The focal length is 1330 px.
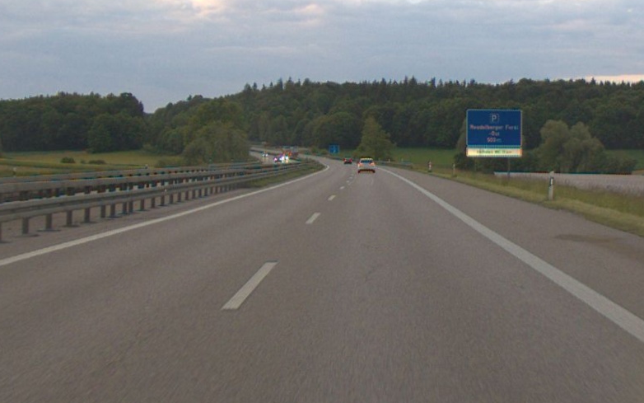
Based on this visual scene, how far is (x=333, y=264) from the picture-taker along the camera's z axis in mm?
19172

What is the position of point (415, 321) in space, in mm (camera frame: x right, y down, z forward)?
(874, 1068, 12384)

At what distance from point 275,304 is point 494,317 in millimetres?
2441

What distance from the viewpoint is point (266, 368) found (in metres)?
9.66

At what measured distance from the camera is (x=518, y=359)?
33.0 ft

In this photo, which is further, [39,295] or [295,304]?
[39,295]

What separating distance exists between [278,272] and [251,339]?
6330 mm

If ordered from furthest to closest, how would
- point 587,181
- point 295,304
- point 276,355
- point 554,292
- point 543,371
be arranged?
point 587,181 → point 554,292 → point 295,304 → point 276,355 → point 543,371

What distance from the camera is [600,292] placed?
49.2 feet

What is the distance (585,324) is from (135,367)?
4.51 meters

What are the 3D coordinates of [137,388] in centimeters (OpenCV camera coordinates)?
(-121, 117, 893)

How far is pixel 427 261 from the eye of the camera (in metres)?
19.2

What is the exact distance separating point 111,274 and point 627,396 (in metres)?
9.99

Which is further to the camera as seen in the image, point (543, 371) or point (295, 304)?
point (295, 304)

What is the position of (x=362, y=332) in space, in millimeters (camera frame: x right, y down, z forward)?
(362, 1094, 11697)

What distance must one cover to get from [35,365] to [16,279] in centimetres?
730

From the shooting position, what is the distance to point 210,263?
19415 millimetres

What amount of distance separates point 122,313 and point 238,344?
2598 millimetres

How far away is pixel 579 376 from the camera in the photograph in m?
9.30

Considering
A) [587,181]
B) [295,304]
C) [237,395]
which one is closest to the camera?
[237,395]

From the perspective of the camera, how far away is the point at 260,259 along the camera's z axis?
20144 millimetres

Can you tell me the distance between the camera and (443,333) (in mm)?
11587
